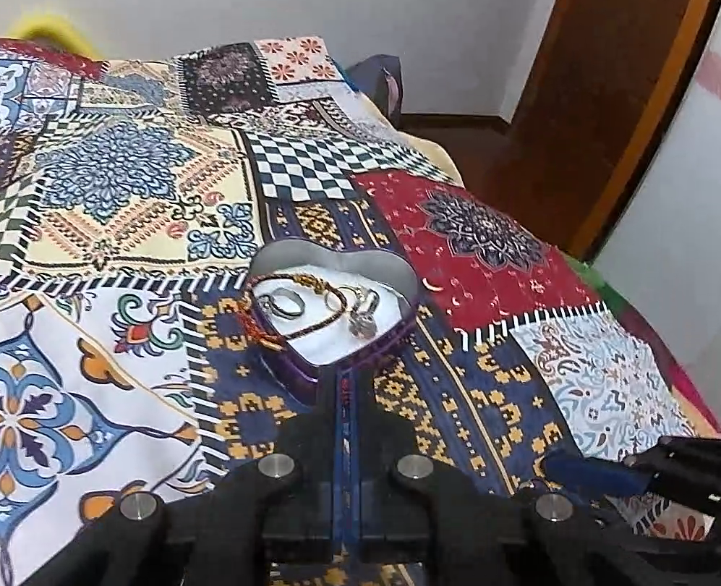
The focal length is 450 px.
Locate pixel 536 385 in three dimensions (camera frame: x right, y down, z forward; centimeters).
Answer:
(10.5, 5.6, 24.7)

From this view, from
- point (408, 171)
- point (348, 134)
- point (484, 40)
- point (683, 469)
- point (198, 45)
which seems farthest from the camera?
point (484, 40)

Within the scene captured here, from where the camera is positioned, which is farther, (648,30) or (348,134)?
(648,30)

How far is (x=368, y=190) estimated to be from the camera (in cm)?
37.4

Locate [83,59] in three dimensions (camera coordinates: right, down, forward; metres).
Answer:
(-0.477, -0.395, 0.578)

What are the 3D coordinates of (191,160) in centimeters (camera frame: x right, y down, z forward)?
(-13.6, -10.5, 32.9)

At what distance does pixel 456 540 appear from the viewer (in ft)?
0.211

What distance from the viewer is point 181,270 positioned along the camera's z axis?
0.897 ft

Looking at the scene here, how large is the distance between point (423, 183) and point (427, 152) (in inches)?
7.74

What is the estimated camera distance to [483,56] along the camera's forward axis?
1793 millimetres

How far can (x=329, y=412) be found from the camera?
10.7 centimetres

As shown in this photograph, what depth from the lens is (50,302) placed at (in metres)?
0.219

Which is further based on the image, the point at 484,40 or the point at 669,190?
the point at 484,40

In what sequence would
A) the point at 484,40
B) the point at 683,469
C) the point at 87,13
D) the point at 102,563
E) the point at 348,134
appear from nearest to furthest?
the point at 102,563 → the point at 683,469 → the point at 348,134 → the point at 87,13 → the point at 484,40

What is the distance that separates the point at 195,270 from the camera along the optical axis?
277mm

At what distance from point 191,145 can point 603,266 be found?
1.232 metres

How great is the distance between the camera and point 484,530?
0.218 feet

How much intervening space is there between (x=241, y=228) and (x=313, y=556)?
10.57 inches

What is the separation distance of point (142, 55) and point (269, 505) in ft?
4.807

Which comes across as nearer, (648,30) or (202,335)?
(202,335)

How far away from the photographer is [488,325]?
11.09 inches

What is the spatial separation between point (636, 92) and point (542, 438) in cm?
179.2

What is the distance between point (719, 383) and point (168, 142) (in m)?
1.269
